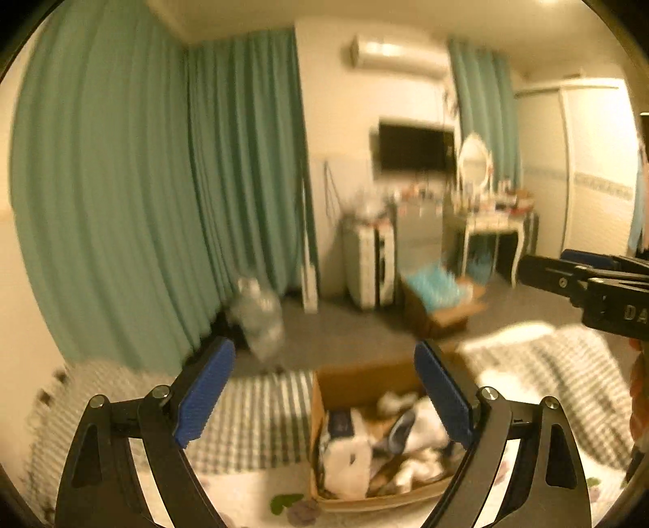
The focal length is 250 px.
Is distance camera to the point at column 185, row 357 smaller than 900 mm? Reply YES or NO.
NO

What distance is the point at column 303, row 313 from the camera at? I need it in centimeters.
191.9

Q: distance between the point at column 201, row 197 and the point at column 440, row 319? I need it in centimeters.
184.9

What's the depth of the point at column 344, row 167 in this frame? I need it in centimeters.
181.2

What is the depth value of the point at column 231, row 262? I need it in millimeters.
2020

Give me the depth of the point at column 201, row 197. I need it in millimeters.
1706

